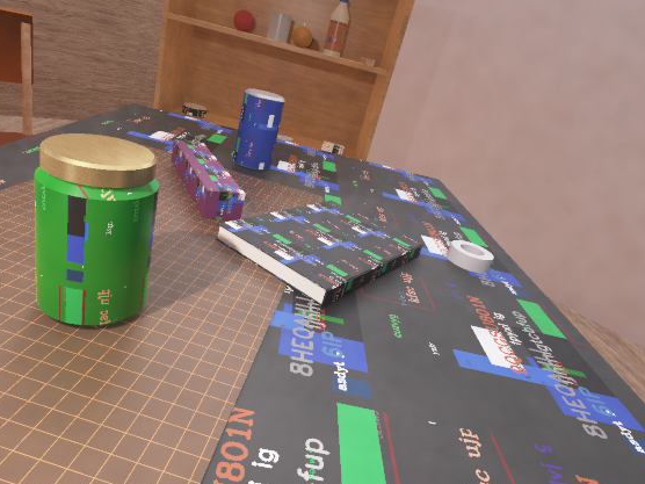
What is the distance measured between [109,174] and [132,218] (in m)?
0.032

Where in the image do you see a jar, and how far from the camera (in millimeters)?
[93, 228], 262 millimeters

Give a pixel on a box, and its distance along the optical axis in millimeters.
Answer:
(207, 181), 519 millimeters

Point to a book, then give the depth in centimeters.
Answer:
(319, 248), 47.0 centimeters

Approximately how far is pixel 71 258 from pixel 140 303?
0.213 feet

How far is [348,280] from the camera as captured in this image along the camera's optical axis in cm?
42.4

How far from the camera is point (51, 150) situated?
0.829 feet

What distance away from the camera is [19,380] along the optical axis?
244 mm

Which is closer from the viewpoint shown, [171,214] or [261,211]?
[171,214]

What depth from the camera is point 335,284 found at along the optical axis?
1.335 ft

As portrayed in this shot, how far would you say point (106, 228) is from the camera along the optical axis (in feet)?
0.871

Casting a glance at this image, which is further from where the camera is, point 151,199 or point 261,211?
point 261,211

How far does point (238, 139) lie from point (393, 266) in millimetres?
364

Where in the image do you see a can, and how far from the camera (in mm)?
(258, 129), 704 mm

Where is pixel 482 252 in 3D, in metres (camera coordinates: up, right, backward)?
(-0.014, 0.213, -0.602)

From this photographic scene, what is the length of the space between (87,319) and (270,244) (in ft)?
0.650

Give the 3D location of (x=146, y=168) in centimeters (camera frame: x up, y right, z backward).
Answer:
(4.6, -11.0, -27.3)

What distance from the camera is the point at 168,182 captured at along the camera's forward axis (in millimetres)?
583

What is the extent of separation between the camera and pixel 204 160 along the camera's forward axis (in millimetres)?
591

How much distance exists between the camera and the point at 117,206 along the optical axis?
0.263 metres
